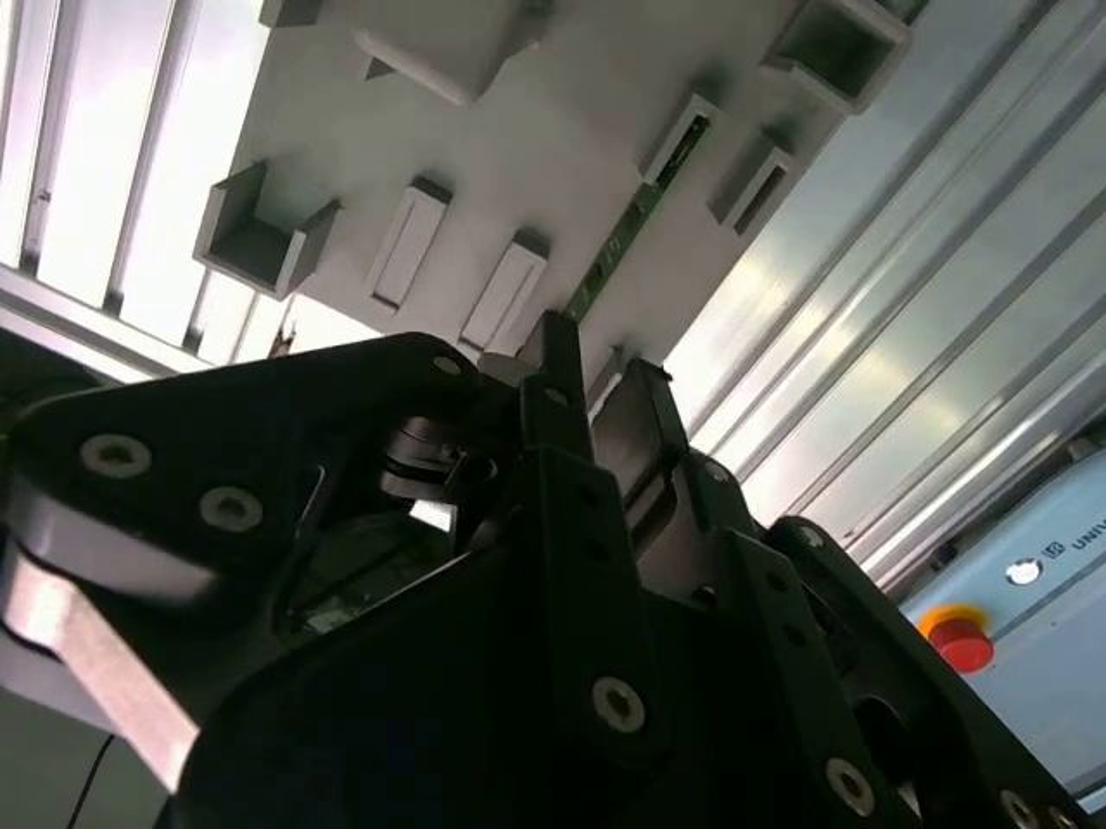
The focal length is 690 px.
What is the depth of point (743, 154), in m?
0.273
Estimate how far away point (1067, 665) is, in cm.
38.3
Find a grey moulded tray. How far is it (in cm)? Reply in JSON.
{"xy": [270, 258], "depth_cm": 28.4}
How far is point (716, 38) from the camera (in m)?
0.253
